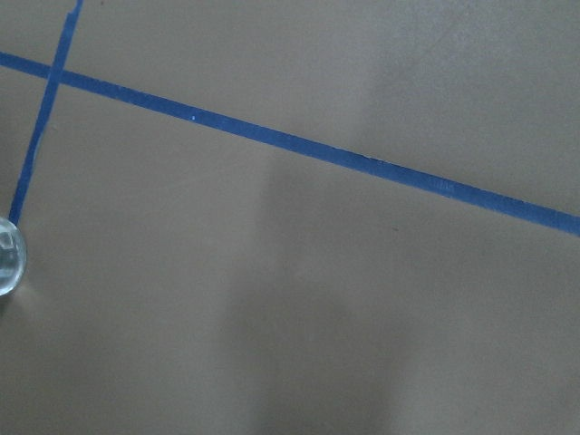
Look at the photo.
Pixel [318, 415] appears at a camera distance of 10.5 in.
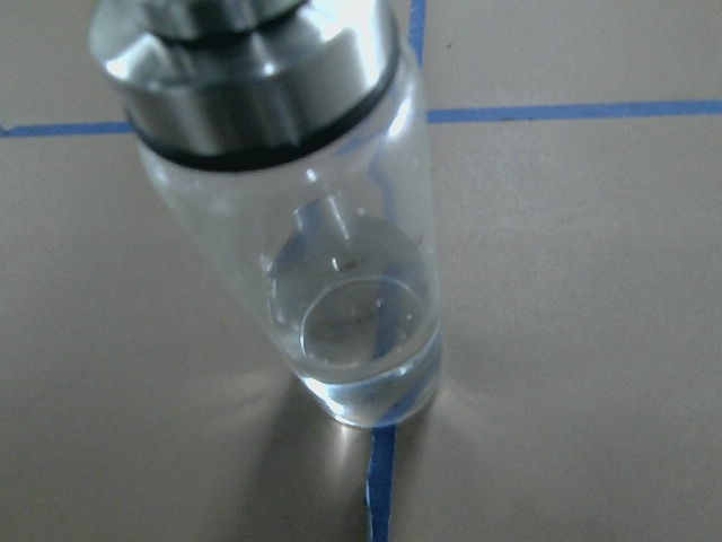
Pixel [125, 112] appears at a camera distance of 13.1 in.
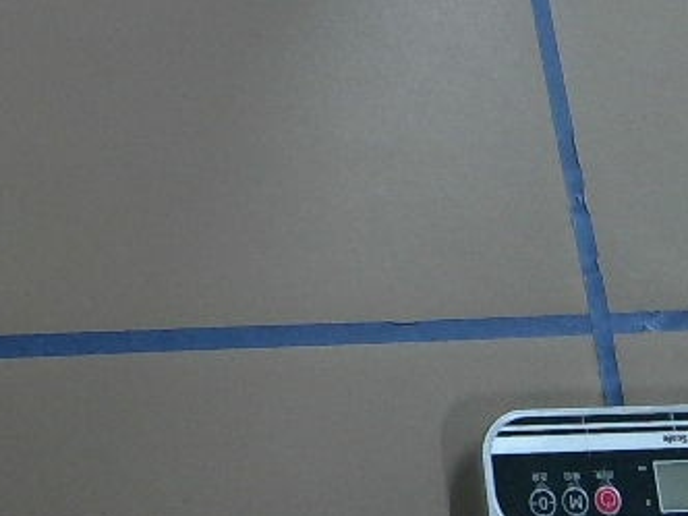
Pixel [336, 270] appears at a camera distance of 17.5 in.
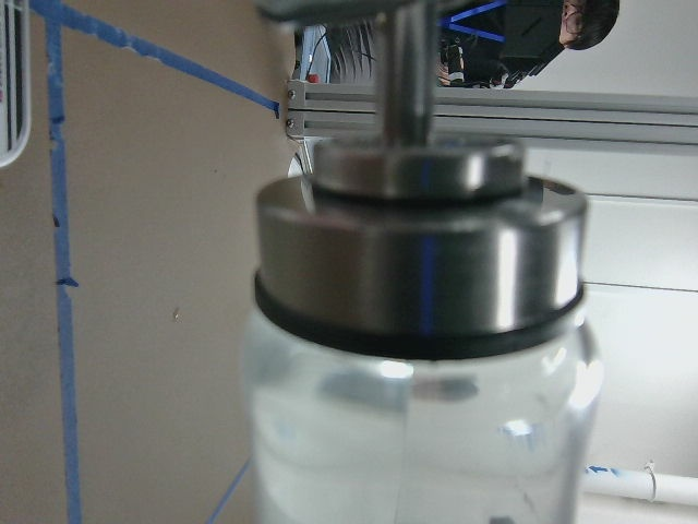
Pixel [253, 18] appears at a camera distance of 18.9 in.
